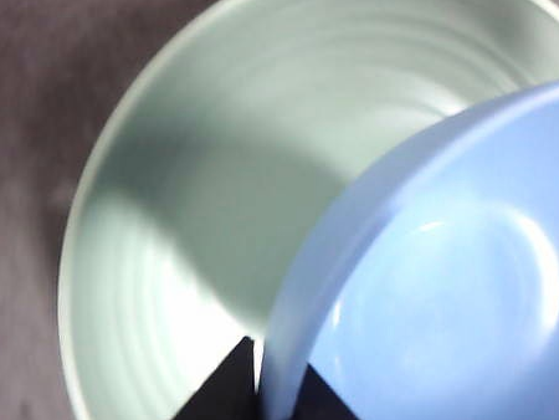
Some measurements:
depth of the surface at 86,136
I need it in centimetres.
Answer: It's about 17.4 centimetres away.
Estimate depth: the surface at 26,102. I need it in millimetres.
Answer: Estimated at 169 millimetres.
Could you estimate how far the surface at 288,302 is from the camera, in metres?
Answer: It's 0.103 metres away.
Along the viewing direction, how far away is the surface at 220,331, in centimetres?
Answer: Maybe 18.7 centimetres.
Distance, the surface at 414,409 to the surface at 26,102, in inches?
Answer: Somewhere around 5.8 inches.
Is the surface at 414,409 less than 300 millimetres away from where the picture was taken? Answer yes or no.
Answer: Yes
